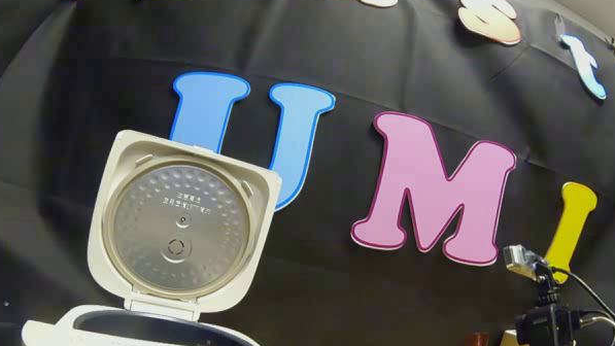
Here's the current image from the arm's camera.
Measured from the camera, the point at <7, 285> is 44.8cm away.
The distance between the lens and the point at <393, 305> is 61.3cm.
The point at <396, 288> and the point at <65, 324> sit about 58.8cm from each other.
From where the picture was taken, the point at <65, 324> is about 21.4cm away.
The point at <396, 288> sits 61.8cm from the camera.
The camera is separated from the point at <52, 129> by 60.2cm.
